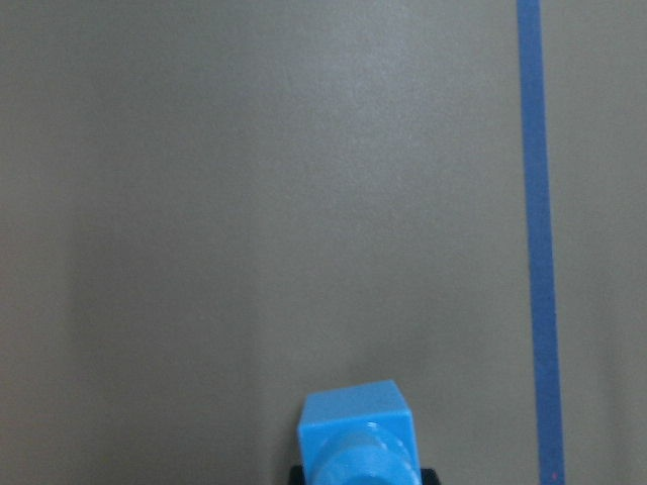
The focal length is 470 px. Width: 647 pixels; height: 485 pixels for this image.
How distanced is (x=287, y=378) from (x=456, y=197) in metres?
0.097

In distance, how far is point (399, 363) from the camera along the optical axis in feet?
0.585

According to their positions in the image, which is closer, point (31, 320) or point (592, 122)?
point (31, 320)

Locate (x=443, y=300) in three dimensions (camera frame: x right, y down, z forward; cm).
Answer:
(4.6, 2.3, 18.2)

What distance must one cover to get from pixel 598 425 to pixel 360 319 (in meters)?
0.101

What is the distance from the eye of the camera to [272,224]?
0.182m

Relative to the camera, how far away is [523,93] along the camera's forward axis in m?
0.194

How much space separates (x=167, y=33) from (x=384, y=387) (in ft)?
0.531

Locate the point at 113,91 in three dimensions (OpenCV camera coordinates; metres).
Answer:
(-0.083, -0.059, 0.185)

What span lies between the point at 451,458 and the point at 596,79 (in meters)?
0.166

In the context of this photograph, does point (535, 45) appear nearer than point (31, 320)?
No

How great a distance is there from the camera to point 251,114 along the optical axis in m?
0.187

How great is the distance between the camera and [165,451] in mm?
170

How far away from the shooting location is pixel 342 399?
160mm

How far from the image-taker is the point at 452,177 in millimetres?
188

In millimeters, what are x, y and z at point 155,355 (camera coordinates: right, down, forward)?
(-63, 43, 174)

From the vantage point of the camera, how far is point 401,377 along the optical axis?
0.583 ft

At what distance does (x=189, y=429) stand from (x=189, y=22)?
15.9 centimetres

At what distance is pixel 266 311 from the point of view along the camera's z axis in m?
0.178
